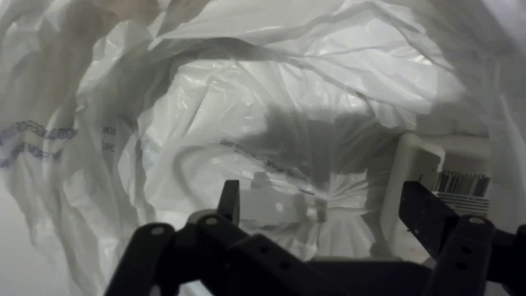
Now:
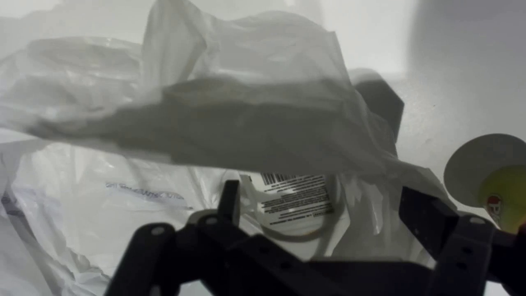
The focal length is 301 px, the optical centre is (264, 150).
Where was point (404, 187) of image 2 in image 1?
on the gripper
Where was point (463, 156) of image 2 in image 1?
out of view
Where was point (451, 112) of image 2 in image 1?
out of view
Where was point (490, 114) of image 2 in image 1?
out of view
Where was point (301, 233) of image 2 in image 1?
hidden
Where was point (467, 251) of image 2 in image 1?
on the gripper
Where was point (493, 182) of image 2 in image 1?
out of view
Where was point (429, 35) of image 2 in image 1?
out of view
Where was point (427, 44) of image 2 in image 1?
out of view
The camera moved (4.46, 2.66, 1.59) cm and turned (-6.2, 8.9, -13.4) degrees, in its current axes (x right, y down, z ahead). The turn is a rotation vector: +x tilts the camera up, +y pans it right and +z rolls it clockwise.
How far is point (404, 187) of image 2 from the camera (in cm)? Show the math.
In image 1: it moves with the camera, so can't triangulate
Depth ≈ 15.5 cm
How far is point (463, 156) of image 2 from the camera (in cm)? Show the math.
In image 1: out of view, so can't triangulate
Depth ≈ 19.3 cm
